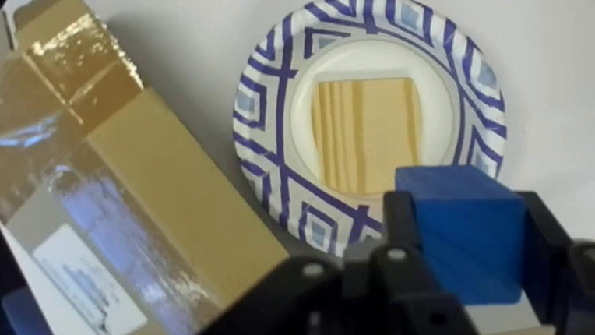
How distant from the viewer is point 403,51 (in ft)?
1.060

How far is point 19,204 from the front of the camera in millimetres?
355

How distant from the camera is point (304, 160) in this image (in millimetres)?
356

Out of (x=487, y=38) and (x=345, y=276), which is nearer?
(x=345, y=276)

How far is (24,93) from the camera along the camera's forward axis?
31.0 cm

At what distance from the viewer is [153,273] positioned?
0.322m

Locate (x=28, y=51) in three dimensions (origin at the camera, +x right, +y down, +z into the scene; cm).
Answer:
(-13.0, -5.7, 29.4)

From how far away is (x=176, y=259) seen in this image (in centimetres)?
31.0

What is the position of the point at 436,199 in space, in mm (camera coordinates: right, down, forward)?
(38, 9, 152)

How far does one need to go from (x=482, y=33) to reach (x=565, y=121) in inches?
2.69

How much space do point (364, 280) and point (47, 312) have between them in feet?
1.275

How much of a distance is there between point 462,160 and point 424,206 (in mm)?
177

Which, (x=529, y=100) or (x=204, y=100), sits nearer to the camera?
(x=529, y=100)

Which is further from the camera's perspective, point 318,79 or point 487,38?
point 318,79

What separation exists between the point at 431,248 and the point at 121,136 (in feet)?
0.650

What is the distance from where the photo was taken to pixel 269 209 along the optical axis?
1.133 feet

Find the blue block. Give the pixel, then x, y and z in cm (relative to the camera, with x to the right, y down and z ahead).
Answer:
[469,252], at (4.6, 2.3, 15.0)

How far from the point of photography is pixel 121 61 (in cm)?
29.6
